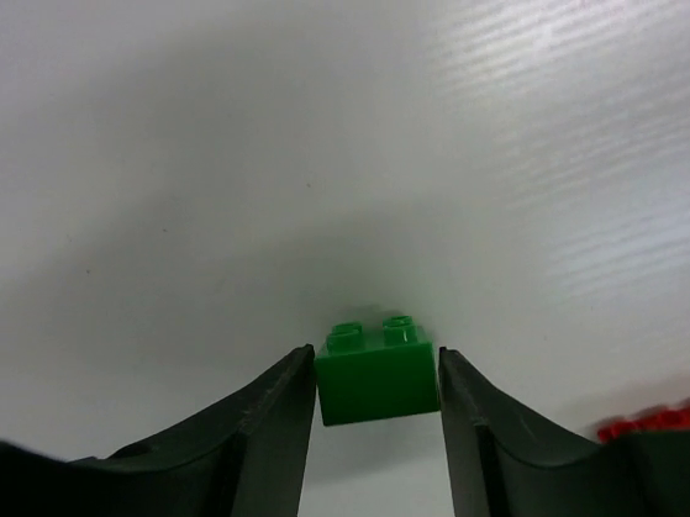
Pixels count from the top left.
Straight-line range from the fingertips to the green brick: 0.4in.
